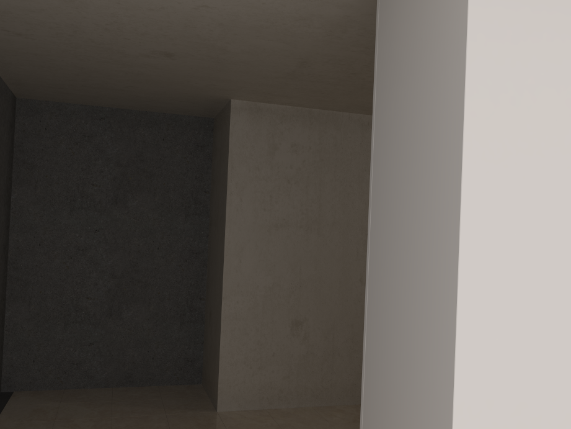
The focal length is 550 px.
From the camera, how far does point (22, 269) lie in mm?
4678

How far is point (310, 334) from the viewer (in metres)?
4.59

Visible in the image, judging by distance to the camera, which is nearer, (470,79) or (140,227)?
(470,79)

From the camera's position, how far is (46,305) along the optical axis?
15.5ft

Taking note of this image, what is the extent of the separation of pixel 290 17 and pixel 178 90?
1727 mm

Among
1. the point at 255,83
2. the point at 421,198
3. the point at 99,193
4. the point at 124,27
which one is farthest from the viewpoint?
the point at 99,193

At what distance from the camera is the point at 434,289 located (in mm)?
1686

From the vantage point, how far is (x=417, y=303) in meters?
1.78

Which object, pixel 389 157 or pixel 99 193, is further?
pixel 99 193

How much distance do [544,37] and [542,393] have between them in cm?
108

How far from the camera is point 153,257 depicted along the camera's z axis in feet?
16.4

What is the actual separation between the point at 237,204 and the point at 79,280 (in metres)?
1.62

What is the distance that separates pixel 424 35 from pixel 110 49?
2.16 m

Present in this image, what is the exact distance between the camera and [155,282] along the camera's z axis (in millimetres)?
5008

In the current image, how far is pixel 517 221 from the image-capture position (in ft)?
5.38

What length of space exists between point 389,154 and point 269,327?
2775mm

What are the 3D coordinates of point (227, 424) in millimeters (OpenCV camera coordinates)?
(-430, 1564, 4076)

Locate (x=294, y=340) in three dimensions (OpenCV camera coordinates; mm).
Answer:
(77, 1046, 4553)

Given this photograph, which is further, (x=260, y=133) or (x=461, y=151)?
(x=260, y=133)

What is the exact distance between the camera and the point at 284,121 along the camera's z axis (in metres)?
4.56

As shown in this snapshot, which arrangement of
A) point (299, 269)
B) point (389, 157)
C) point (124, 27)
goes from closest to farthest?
point (389, 157)
point (124, 27)
point (299, 269)

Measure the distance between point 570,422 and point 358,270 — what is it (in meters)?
3.06

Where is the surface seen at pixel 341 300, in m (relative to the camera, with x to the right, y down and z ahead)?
(0.48, 0.73, 4.68)
